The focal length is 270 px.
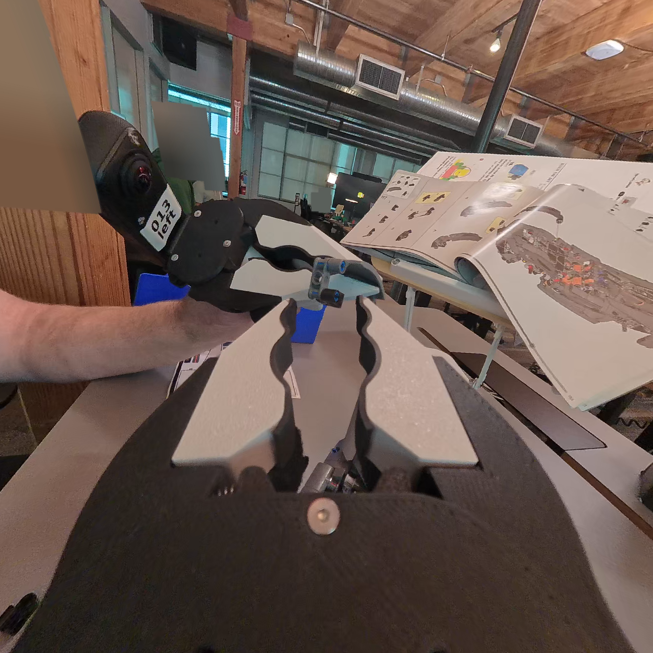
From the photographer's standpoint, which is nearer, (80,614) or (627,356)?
(80,614)

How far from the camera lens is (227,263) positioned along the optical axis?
0.198 meters

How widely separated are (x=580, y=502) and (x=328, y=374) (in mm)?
329

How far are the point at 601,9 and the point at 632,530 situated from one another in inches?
199.67

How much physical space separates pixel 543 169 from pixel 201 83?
6.472 metres

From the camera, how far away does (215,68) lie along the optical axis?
477.1 centimetres

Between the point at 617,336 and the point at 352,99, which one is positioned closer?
the point at 617,336

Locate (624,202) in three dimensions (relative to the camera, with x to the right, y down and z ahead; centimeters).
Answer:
(38.4, -16.0, 35.2)

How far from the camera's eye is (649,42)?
298.0cm

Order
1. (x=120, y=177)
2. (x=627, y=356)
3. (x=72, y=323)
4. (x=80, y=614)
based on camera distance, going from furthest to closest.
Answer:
1. (x=72, y=323)
2. (x=627, y=356)
3. (x=120, y=177)
4. (x=80, y=614)

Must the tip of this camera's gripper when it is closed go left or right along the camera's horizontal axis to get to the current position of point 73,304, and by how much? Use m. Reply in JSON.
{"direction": "left", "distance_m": 0.507}

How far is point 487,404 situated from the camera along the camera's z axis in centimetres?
7.6

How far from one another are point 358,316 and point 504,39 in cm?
559.8

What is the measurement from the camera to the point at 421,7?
132.72 inches

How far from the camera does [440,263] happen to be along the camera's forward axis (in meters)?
0.379

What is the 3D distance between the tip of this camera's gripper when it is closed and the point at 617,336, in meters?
0.318

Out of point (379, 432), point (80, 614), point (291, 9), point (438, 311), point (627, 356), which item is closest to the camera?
point (80, 614)

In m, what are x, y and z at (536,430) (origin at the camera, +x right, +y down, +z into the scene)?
(0.317, 0.158, 0.414)

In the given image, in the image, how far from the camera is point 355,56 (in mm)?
4139

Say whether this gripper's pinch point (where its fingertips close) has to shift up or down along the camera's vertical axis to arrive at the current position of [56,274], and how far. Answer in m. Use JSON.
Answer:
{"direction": "up", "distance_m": 0.083}

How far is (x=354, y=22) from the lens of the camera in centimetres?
312.6

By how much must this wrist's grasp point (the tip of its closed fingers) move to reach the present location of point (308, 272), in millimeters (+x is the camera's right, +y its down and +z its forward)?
(-12, -21, 31)

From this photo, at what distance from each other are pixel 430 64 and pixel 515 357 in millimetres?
4612

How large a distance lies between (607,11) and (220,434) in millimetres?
5171

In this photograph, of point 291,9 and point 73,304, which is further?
point 291,9

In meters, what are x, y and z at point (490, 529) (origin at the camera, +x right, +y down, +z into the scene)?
(0.029, 0.036, 0.048)

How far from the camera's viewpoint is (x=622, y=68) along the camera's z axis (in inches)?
142.05
